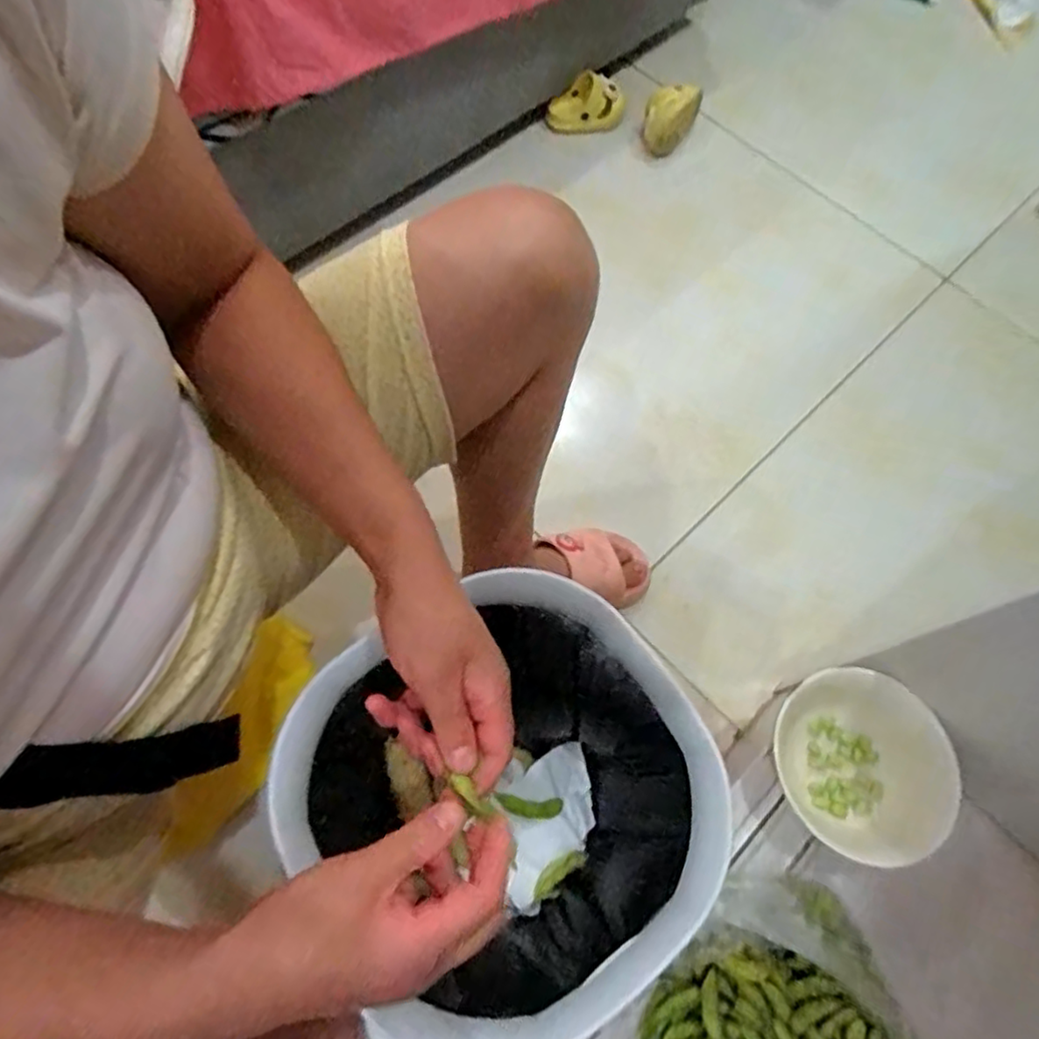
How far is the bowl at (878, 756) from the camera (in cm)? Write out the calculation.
Opposite edges: (867, 669), (867, 866)
Real size ≈ 17.7 cm
Apparent size = 866 − 669 = 197 px
Focal length ≈ 650 px
Depth = focal length × real size ÷ apparent size = 650 × 17.7 ÷ 197 = 58.4 cm
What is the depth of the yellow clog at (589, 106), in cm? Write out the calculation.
Opposite edges: (547, 107), (624, 107)
Real size ≈ 13.3 cm
Apparent size = 624 − 547 = 77 px
Depth = focal length × real size ÷ apparent size = 650 × 13.3 ÷ 77 = 112.3 cm
